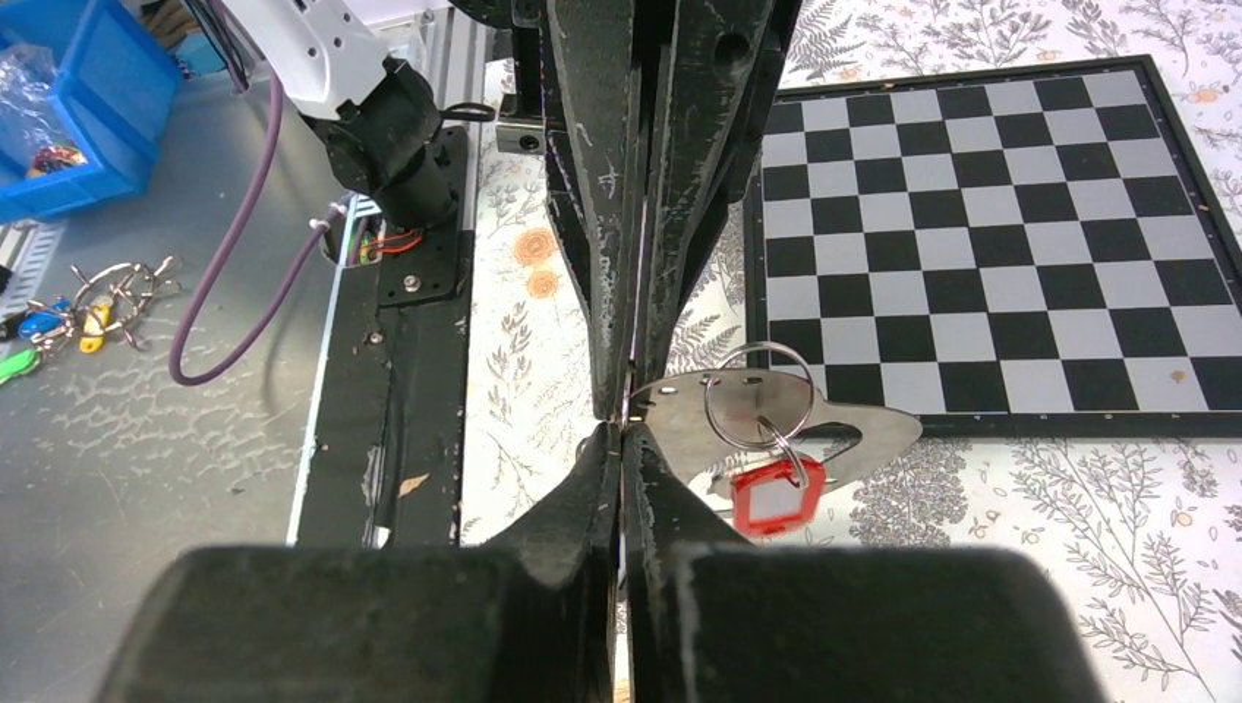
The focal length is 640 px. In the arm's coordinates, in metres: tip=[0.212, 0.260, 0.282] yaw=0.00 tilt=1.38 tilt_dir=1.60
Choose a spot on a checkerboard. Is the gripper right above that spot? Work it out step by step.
Checkerboard: pixel (993, 277)
Going straight down, the gripper lands at: (706, 600)
Offset right in the picture ≈ 0.209 m
Offset up in the picture ≈ 0.200 m
Picture right, in the arm's axes = (cos(yaw), sin(yaw)) = (cos(0.00), sin(0.00)) = (1.000, 0.000)
Picture up, in the arm's axes = (-sin(yaw), cos(yaw)) = (0.000, 1.000)
Move = offset right × picture right + offset up × picture up = 0.209 × (1.000, 0.000) + 0.200 × (0.000, 1.000) = (0.209, 0.200) m
Goal = tip + move = (0.212, 0.260) + (0.209, 0.200) = (0.421, 0.460) m
Length of the move = √(0.209² + 0.200²) = 0.289 m
Lined up (within 0.02 m)? 0.289 ≥ 0.02, so no
